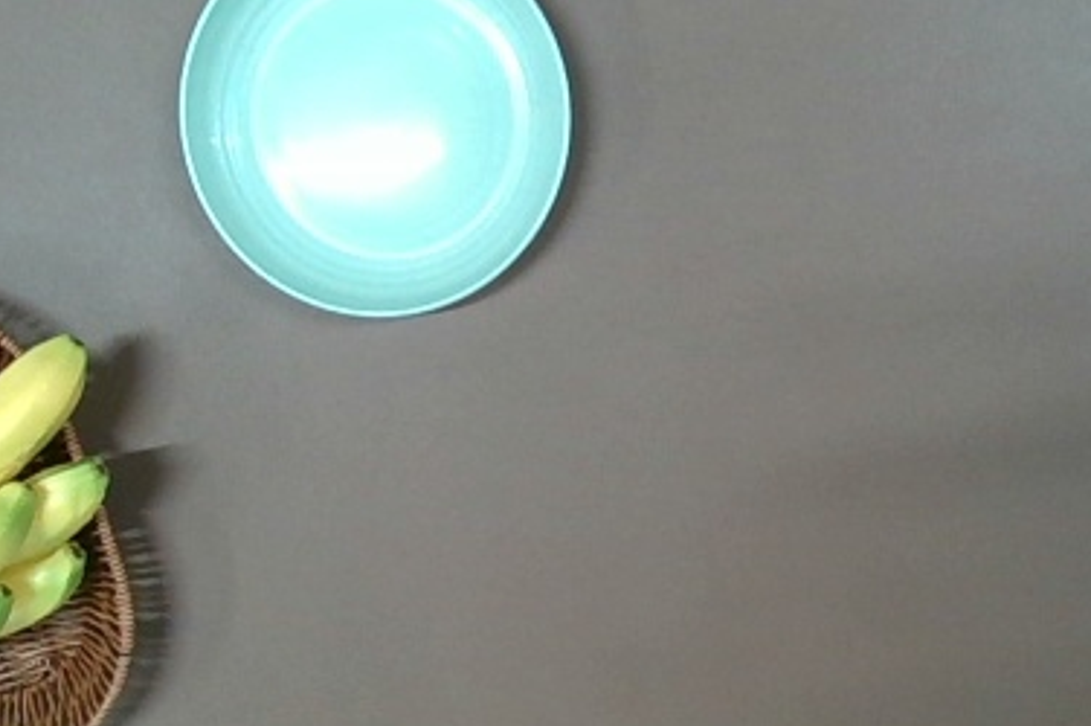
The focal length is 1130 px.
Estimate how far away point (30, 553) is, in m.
0.564
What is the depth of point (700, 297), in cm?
59.6
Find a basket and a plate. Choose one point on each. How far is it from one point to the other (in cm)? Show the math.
Basket: at (21, 704), depth ≈ 63.4 cm
Plate: at (375, 103), depth ≈ 57.8 cm
Gap in the image plane ≈ 38.7 cm
Depth gap = 63.4 − 57.8 = 5.6 cm
Total distance = √(gap in the image plane² + depth gap²) = √(38.7² + 5.6²) = 39.1 cm
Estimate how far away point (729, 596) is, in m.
0.624
